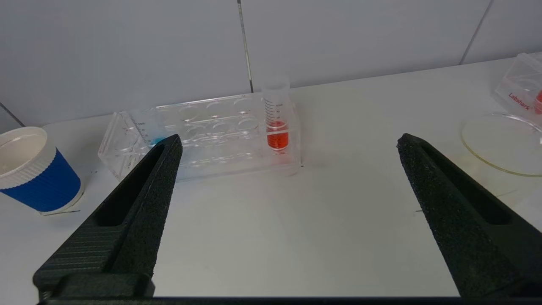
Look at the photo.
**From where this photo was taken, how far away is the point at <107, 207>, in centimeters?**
It's roughly 7.9 centimeters from the lens.

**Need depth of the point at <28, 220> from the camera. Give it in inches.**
Estimated at 14.3 inches.

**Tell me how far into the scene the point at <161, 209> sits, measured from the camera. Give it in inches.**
It's about 3.8 inches away.

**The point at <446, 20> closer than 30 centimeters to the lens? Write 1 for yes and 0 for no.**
0

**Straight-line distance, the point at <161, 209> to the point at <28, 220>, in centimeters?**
Just about 39.9 centimeters.

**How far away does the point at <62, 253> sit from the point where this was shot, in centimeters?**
I'd say 6.5 centimeters.

